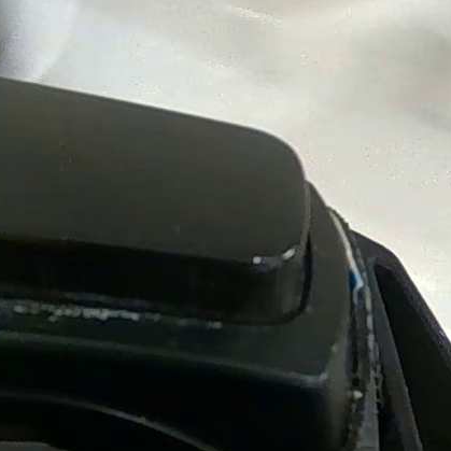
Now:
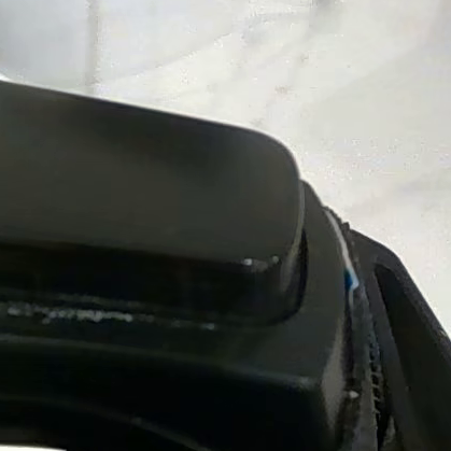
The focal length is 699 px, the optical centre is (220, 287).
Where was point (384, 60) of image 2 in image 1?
[298, 110]
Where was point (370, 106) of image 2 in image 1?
[293, 135]
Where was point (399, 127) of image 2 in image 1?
[310, 146]
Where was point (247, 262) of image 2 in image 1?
on the gripper
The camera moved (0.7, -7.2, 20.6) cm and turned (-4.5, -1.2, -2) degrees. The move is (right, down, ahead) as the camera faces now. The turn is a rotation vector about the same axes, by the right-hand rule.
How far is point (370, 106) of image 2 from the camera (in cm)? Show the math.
Match in image 1: (293, 135)
Lens distortion: small
Without the rotation = (293, 135) rotated by (4.5, 1.2, 2) degrees = (316, 79)
Parallax in x = 316 − 370 = -54 px
Pixels from centre = 316 − 220 = 96 px
Depth = (focal length × move right − pixels from centre × move ahead) / parallax = (699 × 0.7 − 96 × 20.6) / (-54) = (489.3 − 1977.6) / (-54) = -1488.3 / (-54) = 27.6 cm
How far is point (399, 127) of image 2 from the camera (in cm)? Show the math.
Match in image 1: (310, 146)
Lens distortion: small
Without the rotation = (310, 146) rotated by (4.5, 1.2, 2) degrees = (333, 91)
Parallax in x = 333 − 399 = -66 px
Pixels from centre = 333 − 220 = 113 px
Depth = (focal length × move right − pixels from centre × move ahead) / parallax = (699 × 0.7 − 113 × 20.6) / (-66) = (489.3 − 2327.8) / (-66) = -1838.5 / (-66) = 27.9 cm
